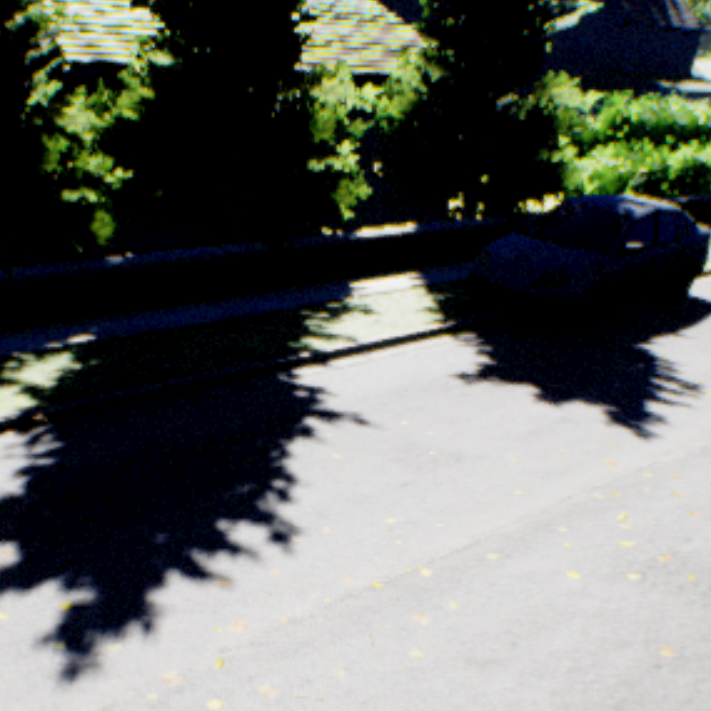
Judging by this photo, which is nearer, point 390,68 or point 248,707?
point 248,707

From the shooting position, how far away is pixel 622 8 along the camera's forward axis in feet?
178

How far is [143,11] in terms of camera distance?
666 inches

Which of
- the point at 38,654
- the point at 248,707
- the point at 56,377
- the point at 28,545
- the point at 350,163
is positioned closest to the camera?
the point at 248,707

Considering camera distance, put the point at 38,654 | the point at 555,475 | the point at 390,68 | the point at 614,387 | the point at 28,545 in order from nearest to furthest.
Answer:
the point at 38,654
the point at 28,545
the point at 555,475
the point at 614,387
the point at 390,68

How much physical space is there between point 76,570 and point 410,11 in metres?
49.7

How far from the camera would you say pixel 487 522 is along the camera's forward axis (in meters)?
6.63

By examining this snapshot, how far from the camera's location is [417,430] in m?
8.55

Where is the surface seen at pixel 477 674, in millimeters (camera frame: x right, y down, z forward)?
(753, 1974, 4694)

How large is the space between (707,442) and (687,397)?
1.45 meters

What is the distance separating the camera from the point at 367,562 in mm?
5889

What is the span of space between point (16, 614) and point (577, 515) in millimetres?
4590

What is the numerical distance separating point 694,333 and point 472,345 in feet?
12.2

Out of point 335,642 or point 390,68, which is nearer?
point 335,642

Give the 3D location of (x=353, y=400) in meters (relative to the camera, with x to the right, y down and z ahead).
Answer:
(-0.05, 0.59, 9.35)

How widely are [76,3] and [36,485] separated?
1209 centimetres

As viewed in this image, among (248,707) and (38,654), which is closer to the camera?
(248,707)

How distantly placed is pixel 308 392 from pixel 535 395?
107 inches

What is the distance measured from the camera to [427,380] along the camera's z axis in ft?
33.4

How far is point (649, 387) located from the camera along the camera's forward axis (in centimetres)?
1031

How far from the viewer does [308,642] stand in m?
4.88

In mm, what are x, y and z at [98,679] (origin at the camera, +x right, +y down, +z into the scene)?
(-1537, 1935, 4381)

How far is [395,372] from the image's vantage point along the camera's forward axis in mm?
10429
